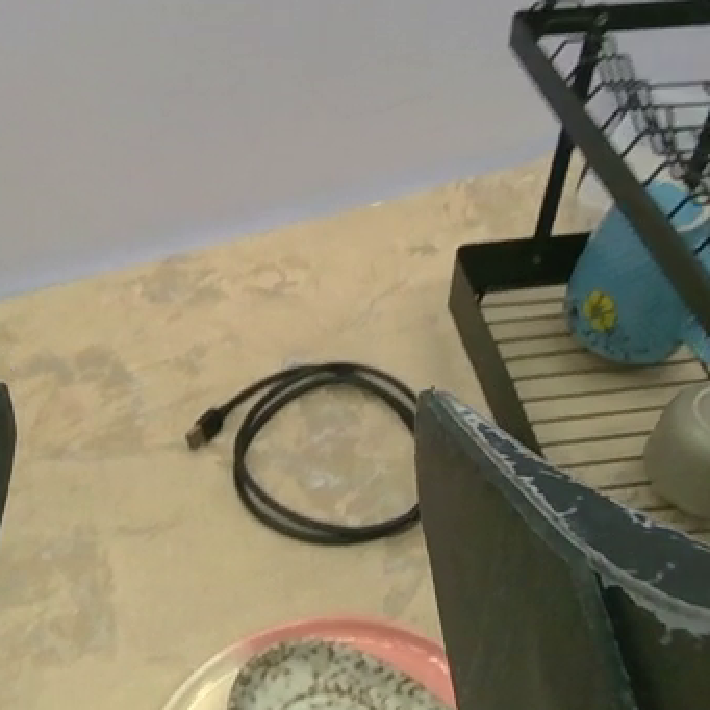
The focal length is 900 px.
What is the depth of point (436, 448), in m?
0.13
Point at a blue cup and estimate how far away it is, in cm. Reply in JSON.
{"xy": [631, 321], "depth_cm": 57.3}
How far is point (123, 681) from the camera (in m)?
0.47
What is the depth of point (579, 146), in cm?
41.8
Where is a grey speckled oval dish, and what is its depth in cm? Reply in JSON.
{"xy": [325, 700], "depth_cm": 44.3}
